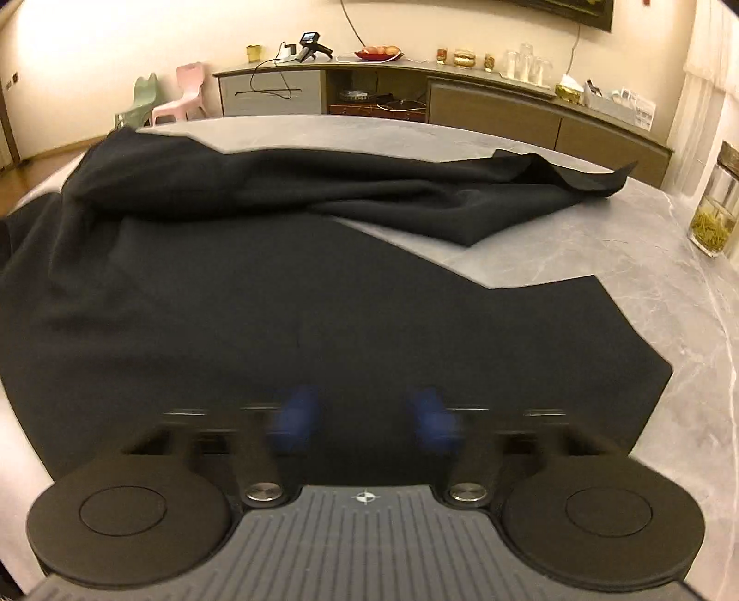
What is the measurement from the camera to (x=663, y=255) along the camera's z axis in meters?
0.304

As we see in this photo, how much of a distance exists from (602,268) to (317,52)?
72.05 inches

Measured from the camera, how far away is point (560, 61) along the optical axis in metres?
1.226

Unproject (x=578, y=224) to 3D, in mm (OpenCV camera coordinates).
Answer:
(234, -96, 329)

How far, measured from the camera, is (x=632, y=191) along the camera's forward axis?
0.417 m

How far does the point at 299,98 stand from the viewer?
1469 millimetres

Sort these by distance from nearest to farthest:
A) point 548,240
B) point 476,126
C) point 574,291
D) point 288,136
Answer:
1. point 574,291
2. point 548,240
3. point 288,136
4. point 476,126

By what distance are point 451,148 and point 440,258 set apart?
0.266m

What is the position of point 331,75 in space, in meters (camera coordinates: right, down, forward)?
(-0.182, -1.142, 1.402)

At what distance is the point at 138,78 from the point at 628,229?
3056 millimetres

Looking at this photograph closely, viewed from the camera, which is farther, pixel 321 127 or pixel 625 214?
pixel 321 127

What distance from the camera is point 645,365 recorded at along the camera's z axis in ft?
0.654

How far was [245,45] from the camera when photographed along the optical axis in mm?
1568

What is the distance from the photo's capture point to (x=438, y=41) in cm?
136.8

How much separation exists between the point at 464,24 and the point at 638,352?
1.826 metres

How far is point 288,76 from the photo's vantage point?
1389 mm

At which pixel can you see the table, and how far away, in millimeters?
[647, 259], 295 millimeters

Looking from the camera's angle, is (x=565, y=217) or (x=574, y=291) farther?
(x=565, y=217)
